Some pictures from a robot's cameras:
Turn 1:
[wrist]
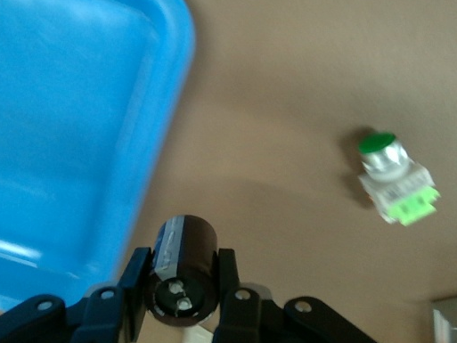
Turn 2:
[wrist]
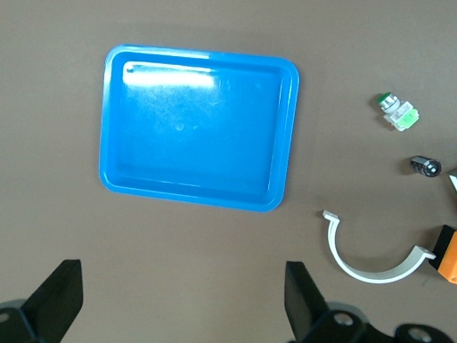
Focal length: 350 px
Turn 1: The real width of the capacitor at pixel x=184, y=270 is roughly 2.7 cm.
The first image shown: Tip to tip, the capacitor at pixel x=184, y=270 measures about 4.7 cm.
